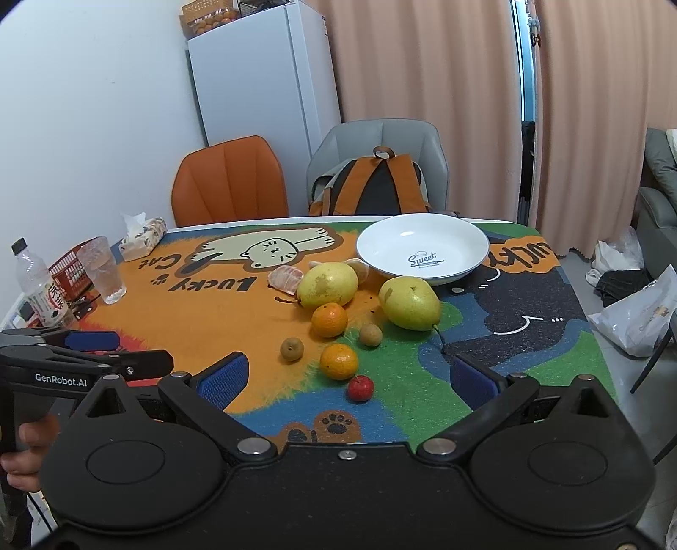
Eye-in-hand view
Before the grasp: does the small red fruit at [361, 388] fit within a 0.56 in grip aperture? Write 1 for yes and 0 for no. 0
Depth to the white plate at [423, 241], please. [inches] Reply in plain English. Along the camera's viewing axis, the white plate at [423, 241] is 20.8 in out.
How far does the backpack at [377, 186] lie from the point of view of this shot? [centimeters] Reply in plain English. The depth of the backpack at [377, 186] is 87.8 cm.
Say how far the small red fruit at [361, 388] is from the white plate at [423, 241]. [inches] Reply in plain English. The vector from the small red fruit at [361, 388] to the white plate at [423, 241] has a length of 12.3 in.
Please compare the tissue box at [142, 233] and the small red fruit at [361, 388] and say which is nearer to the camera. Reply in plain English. In this photo, of the tissue box at [142, 233] and the small red fruit at [361, 388], the one closer to the camera is the small red fruit.
